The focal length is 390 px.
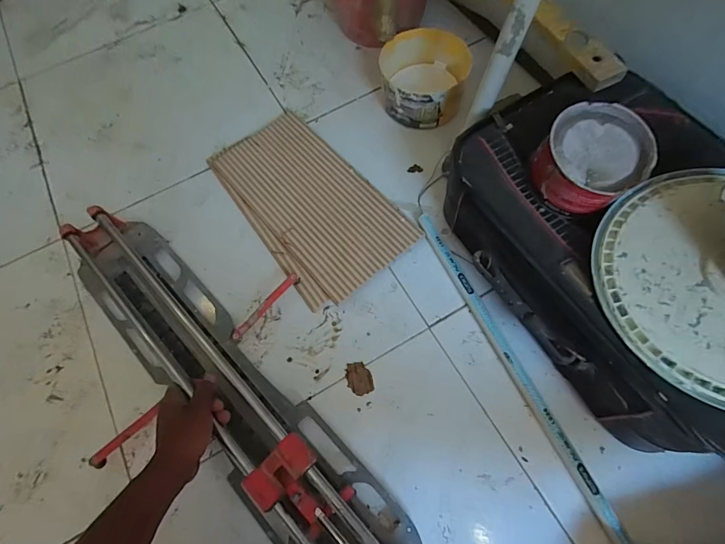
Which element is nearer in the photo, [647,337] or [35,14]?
[647,337]

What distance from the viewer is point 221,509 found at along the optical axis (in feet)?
1.795

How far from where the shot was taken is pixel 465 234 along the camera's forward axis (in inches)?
24.57

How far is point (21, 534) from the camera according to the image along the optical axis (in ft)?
1.796

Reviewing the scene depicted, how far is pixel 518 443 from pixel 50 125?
112.8cm

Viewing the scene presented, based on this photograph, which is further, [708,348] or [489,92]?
[489,92]

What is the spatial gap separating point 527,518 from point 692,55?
2.744ft

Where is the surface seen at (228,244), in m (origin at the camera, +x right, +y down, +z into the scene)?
(-0.245, -0.050, 0.707)

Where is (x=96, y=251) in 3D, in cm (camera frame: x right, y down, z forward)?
(-46.5, -3.6, 67.7)

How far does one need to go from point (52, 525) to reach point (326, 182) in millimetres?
673

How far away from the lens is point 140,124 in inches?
32.88

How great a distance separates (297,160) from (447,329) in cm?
42.8

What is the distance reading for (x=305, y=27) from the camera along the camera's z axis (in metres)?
0.936

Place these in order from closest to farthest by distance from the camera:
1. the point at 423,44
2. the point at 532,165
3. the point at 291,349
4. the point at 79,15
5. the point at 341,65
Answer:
the point at 532,165
the point at 291,349
the point at 423,44
the point at 341,65
the point at 79,15

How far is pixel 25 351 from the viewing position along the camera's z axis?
64.6 cm

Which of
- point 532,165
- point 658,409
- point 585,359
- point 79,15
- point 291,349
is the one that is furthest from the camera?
point 79,15

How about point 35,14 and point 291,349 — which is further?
point 35,14

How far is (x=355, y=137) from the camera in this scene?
796 mm

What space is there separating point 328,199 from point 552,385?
48.3 centimetres

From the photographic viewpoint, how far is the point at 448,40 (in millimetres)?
767

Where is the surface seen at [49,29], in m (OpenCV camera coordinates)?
(-0.805, -0.623, 0.995)

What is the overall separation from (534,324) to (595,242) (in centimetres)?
13.1

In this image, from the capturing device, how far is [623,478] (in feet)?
1.754
